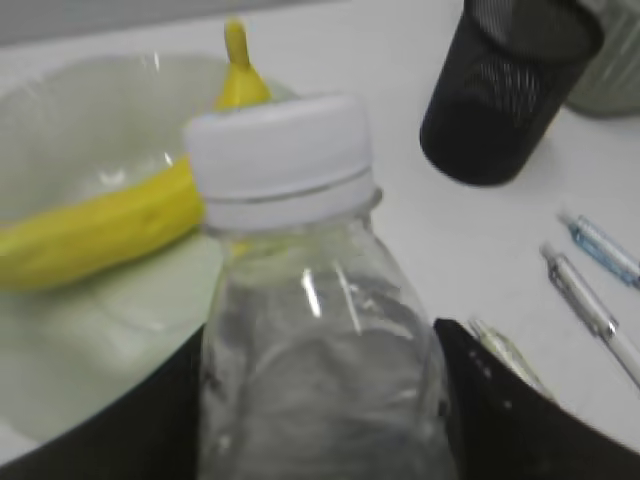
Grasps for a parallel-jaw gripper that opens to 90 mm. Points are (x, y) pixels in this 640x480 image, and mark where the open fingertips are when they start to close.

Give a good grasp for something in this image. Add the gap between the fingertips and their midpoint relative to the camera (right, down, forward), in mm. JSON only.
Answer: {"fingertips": [[544, 313], [611, 283]], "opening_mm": 54, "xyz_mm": [154, 45, 294]}

